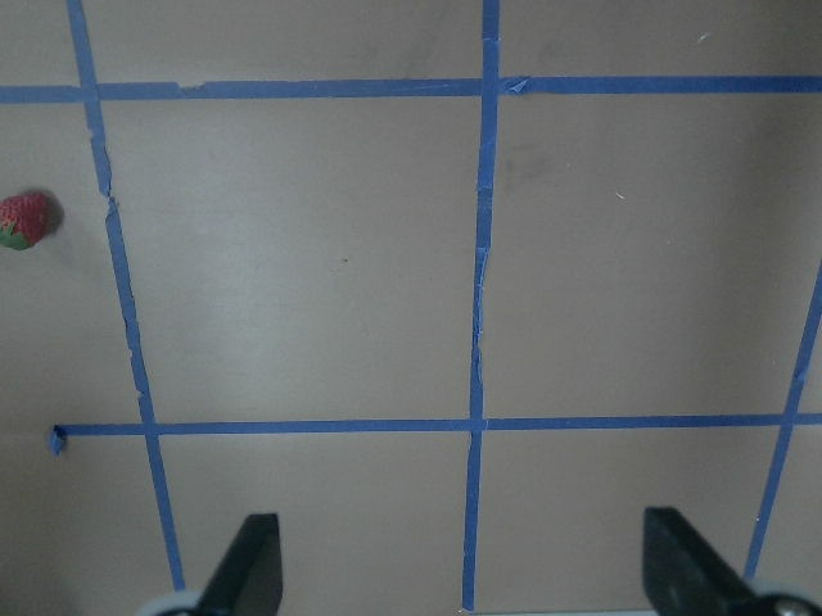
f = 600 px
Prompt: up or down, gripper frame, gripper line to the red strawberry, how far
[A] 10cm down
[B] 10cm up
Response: [B]

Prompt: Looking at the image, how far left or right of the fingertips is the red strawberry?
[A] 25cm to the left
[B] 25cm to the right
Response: [A]

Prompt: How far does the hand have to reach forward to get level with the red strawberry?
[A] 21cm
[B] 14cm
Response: [A]

